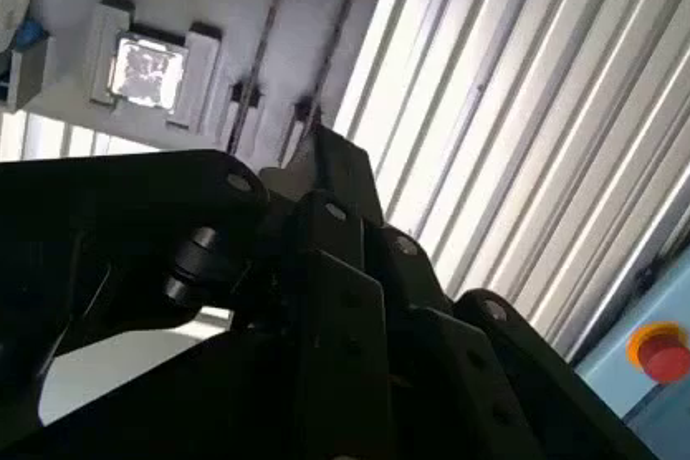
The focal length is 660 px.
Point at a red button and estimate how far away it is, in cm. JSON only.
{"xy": [666, 361], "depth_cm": 40.7}
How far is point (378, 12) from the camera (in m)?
0.349
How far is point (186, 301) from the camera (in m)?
0.110
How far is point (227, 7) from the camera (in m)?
0.339
